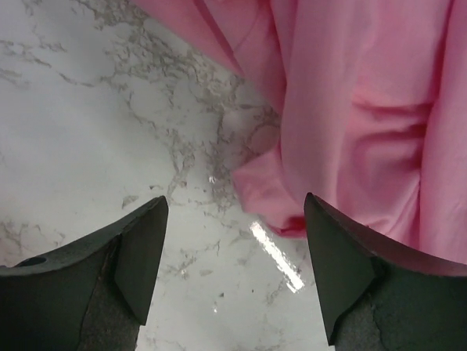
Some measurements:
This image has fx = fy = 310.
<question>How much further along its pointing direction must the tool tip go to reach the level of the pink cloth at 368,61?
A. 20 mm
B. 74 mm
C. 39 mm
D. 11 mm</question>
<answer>B</answer>
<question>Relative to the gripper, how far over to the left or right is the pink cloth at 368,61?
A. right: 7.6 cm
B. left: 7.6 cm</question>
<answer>A</answer>
